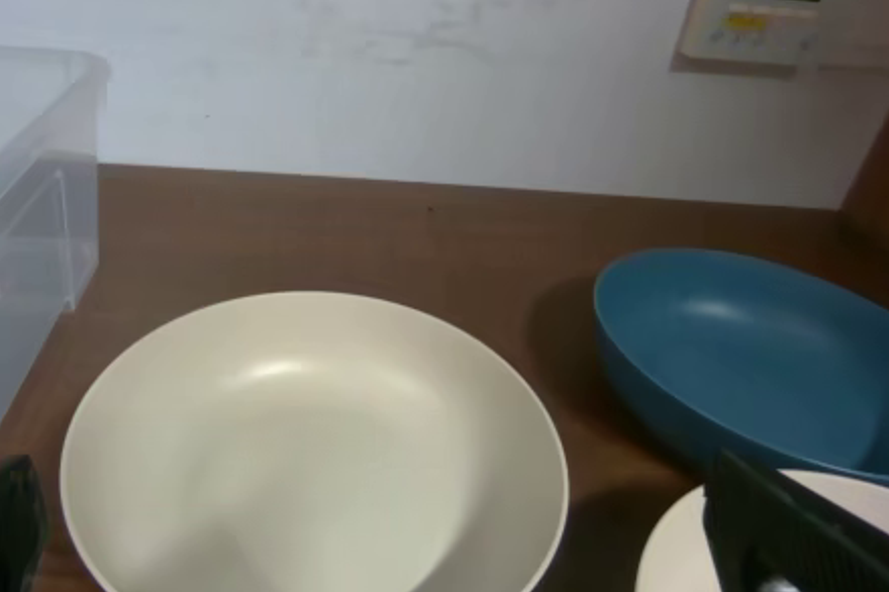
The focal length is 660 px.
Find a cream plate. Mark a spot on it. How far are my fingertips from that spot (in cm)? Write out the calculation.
Where the fingertips would meet: pixel (358, 491), depth: about 9.5 cm
Cream plate: pixel (316, 455), depth: about 32.2 cm
Ahead = object depth - fingertip depth = 32.2 - 9.5 = 22.7 cm
Right of the fingertips: about -2.1 cm
Down from the fingertips: about 6.6 cm
Total distance = sqrt(ahead^2 + right^2 + down^2) = sqrt(22.7^2 + (-2.1)^2 + 6.6^2) = 23.7 cm
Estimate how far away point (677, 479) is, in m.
0.329
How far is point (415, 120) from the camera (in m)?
0.606
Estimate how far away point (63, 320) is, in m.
0.398
